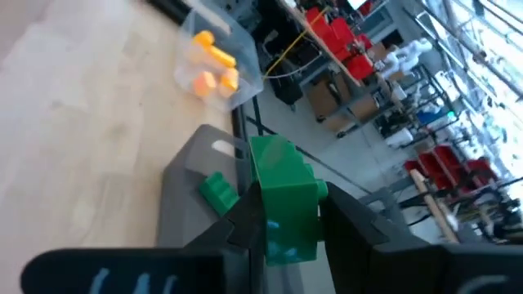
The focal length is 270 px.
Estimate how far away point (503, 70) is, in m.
4.250
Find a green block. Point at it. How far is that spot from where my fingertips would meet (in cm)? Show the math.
Where the fingertips would meet: pixel (287, 194), depth ≈ 10.9 cm
Green block: pixel (221, 195), depth ≈ 33.5 cm
Ahead = object depth - fingertip depth = 33.5 - 10.9 = 22.6 cm
Right of the fingertips ≈ -6.2 cm
Down from the fingertips ≈ 4.1 cm
Straight-line distance = √(ahead² + right² + down²) = √(22.6² + (-6.2)² + 4.1²) = 23.8 cm
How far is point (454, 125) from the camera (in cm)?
454.6
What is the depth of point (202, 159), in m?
0.338
